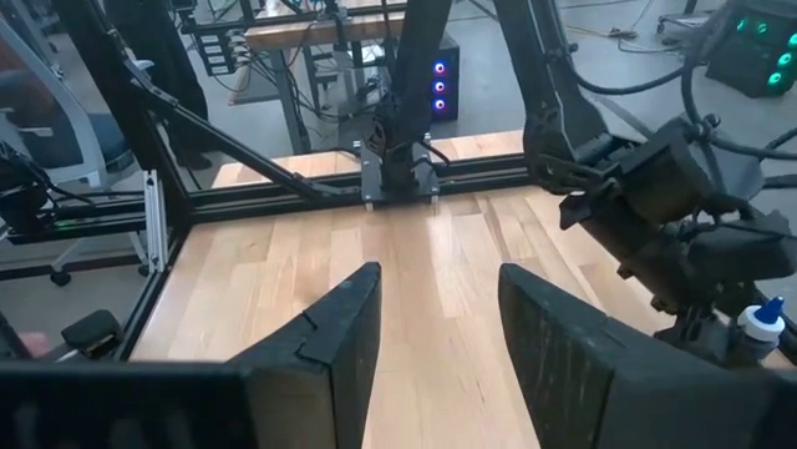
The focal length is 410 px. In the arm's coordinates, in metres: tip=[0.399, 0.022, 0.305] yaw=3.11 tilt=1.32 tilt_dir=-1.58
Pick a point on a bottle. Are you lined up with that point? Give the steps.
Bottle: at (760, 321)
Where the gripper would land if it went straight down: below the image
Error right in the image ≈ 0.284 m
Error up in the image ≈ 0.154 m
Image right, in the arm's axes = (cos(yaw), sin(yaw)) = (cos(3.11), sin(3.11)) = (-1.000, 0.032)
Image up, in the arm's axes = (-sin(yaw), cos(yaw)) = (-0.032, -1.000)
Move = error right * image right + error up * image up = 0.284 * (-1.000, 0.032) + 0.154 * (-0.032, -1.000) = (-0.289, -0.145) m
Goal = tip + move = (0.399, 0.022) + (-0.289, -0.145) = (0.110, -0.123) m
Length of the move = sqrt((-0.289)^2 + (-0.145)^2) = 0.323 m
Lined up (within 0.02 m)? 0.323 >= 0.02, so no
